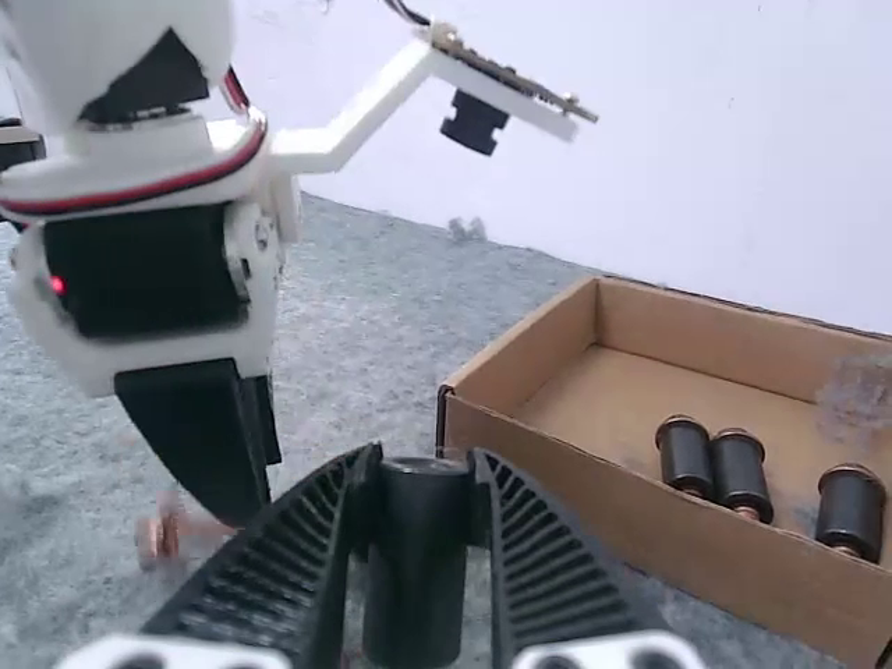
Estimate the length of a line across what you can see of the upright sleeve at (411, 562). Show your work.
True size ≈ 2.0 cm
Opposite edges: (368, 559), (466, 568)
Size in pixels = √((466 - 368)² + (568 - 559)²) = 98 px
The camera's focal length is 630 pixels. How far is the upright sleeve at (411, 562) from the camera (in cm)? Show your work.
Distance = focal length · true size / size in pixels = 630 · 2.0 / 98 = 12.9 cm
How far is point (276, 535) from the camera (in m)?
0.099
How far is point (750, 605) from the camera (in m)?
0.196
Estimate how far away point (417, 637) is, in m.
0.122
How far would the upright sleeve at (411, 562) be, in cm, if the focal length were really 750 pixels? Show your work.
Distance = focal length · true size / size in pixels = 750 · 2.0 / 98 = 15.3 cm
